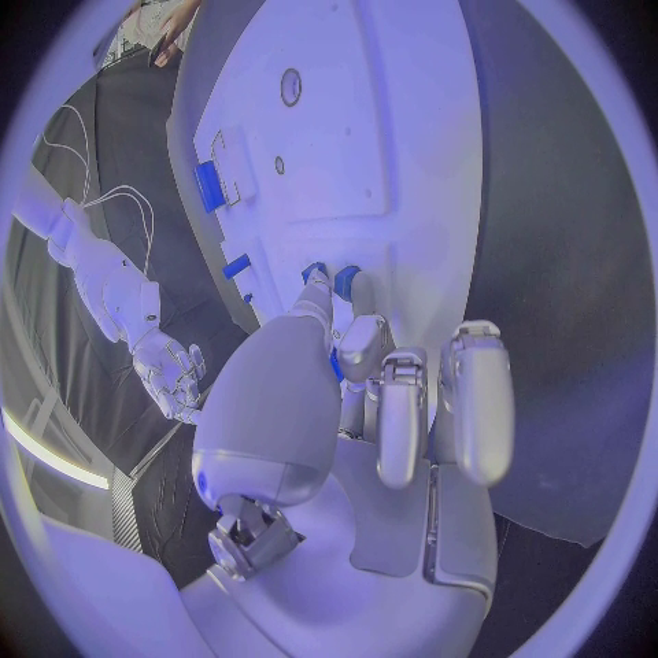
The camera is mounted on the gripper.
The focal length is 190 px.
Along the viewing direction, how far away is the surface at (195, 273)? Report lengths in mm. No need to be exact. Answer in a sentence. In camera coordinates, the surface at (195, 273) has a depth of 925 mm.
Work out how far the surface at (184, 428) is from the camera's viewpoint. Report lengths in mm. No need to be exact. Answer in a sentence. The range from the camera to the surface at (184, 428) is 915 mm.
Is it the case that the surface at (390, 147) is closer to the camera than the surface at (299, 213)? yep
Camera-to-surface at (246, 169) range? Report lengths in mm. No need to be exact. Answer in a sentence. The surface at (246, 169) is at a depth of 157 mm.
In this picture, how far from the camera is the surface at (365, 181)? Report lengths in mm. No need to be exact. Answer in a sentence. Measured from the camera, the surface at (365, 181) is 91 mm away.
How far back from the lens is the surface at (185, 263)? Report lengths in mm. No need to be exact. Answer in a sentence. The estimated depth of the surface at (185, 263) from the camera is 856 mm.
Measure the surface at (390, 147) to the surface at (299, 213), straight line. Report lengths in mm. No need to be exact. Answer in a sentence. Going straight from the surface at (390, 147) to the surface at (299, 213) covers 85 mm.
